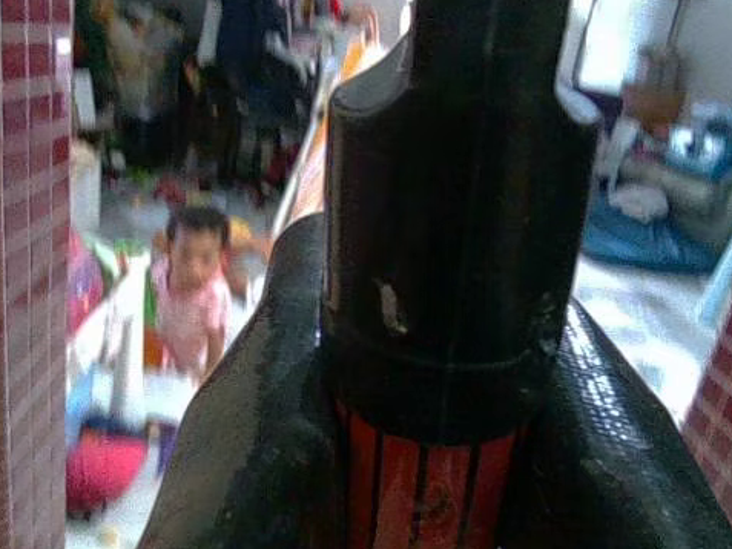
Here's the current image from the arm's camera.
Q1. Based on this photo, what's the distance between the surface at (112, 269) and the surface at (427, 474) in cm?
A1. ~118.5 cm.

Q2. Can you tell how far the surface at (8, 284) is from the camera in cm?
A2. ~60.2 cm.

Q3. Estimate the real-world distance between the surface at (720, 378) and the surface at (8, 284). (Unit: cm)
A3. ~86.9 cm.

